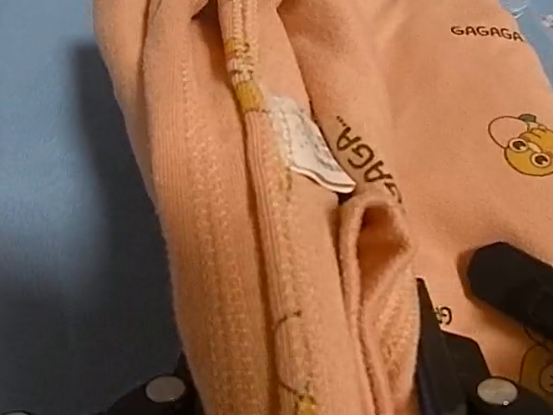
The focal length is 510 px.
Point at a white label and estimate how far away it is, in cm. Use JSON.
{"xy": [301, 144], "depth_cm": 9.9}
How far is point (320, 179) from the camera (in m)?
0.10
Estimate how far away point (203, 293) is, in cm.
7.8
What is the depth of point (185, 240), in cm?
8.2
